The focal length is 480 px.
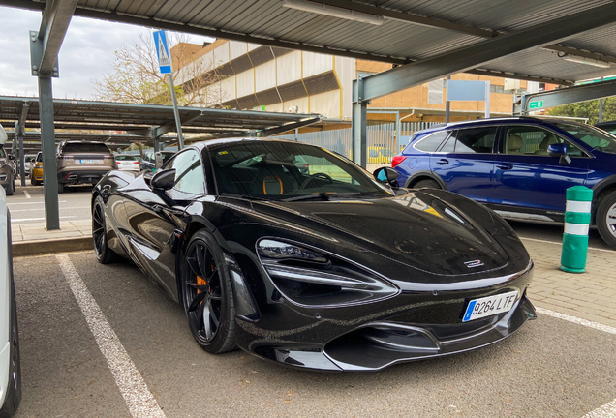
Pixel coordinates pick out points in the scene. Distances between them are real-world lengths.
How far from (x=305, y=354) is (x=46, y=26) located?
5.73 metres

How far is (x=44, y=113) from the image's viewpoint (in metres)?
6.55

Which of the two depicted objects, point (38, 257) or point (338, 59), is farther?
point (338, 59)

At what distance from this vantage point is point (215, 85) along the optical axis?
46.5m

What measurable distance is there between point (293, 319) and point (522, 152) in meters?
5.55

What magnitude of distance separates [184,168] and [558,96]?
1294 centimetres

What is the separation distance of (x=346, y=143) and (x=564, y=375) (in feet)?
53.2

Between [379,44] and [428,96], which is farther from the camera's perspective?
[428,96]

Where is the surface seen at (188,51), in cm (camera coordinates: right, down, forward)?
(-1329, -1749, 5381)

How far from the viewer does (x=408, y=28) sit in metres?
8.05

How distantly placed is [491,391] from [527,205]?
4737 millimetres

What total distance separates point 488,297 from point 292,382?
1.12m

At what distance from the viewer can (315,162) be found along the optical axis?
12.8ft

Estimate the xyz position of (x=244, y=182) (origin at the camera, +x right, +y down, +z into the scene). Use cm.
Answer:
(-44, -19, 338)

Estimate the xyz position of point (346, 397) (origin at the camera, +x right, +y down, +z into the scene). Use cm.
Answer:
(19, 93, 239)

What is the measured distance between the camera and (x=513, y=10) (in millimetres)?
7359

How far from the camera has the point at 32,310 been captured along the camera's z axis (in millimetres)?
3822

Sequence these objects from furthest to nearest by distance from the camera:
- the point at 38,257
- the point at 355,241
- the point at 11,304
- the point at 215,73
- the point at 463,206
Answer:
the point at 215,73
the point at 38,257
the point at 463,206
the point at 355,241
the point at 11,304

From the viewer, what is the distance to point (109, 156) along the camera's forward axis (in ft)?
54.6

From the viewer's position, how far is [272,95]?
40.6 metres

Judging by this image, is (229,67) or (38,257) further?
(229,67)

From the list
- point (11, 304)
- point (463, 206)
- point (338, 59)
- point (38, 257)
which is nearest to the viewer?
point (11, 304)

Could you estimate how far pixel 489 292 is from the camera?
8.18 feet
